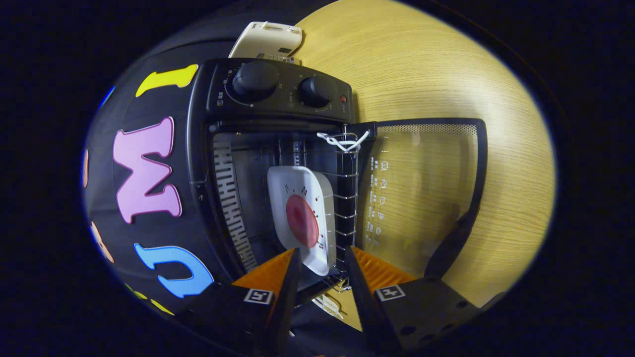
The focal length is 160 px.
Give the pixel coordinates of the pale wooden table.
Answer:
[446,69]

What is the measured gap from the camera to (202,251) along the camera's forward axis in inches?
16.03

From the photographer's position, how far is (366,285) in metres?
0.08

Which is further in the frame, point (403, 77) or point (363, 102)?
point (363, 102)

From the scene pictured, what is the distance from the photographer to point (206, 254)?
41.5cm

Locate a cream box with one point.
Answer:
[265,39]

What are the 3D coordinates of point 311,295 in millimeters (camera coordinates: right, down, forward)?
(-15, 171, 169)

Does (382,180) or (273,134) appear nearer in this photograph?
(273,134)

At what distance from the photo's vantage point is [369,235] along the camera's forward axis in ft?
0.67

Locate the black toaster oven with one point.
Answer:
(278,163)

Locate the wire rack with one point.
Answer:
(346, 198)

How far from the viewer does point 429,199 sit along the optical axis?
5.42 inches

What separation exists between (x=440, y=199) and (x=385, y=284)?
0.11 metres

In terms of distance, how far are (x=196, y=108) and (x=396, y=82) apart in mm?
196

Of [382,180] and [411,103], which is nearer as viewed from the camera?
[411,103]

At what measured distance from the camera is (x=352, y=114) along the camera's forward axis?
0.538ft

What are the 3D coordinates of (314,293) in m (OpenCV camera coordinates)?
(-0.010, 0.168, 0.174)

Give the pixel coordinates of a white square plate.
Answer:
[302, 218]

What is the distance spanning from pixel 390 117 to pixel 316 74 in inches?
3.77

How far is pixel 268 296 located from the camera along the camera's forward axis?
0.06 metres

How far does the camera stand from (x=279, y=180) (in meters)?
0.22

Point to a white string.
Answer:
(347, 148)

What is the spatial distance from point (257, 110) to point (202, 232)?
53.2 cm
